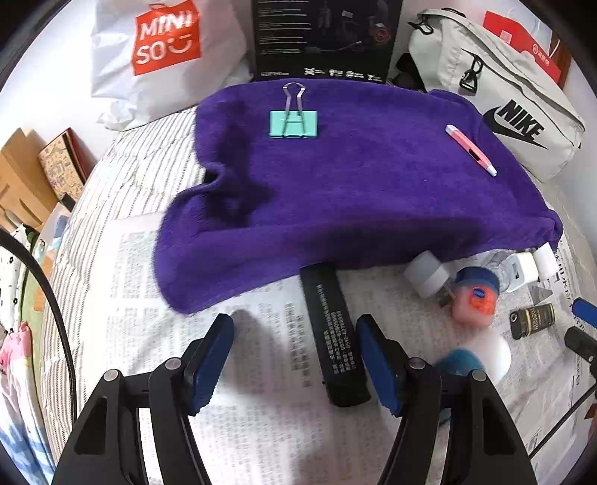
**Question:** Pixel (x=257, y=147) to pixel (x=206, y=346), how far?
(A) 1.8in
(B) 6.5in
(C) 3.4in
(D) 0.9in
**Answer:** B

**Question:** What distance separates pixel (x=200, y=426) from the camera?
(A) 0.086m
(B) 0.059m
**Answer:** A

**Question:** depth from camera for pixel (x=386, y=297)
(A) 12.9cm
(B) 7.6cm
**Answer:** A

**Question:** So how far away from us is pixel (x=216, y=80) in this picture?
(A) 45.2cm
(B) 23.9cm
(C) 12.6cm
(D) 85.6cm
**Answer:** B

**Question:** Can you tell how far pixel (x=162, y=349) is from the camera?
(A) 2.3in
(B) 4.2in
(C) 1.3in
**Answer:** B

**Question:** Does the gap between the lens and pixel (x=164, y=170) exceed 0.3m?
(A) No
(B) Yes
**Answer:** A

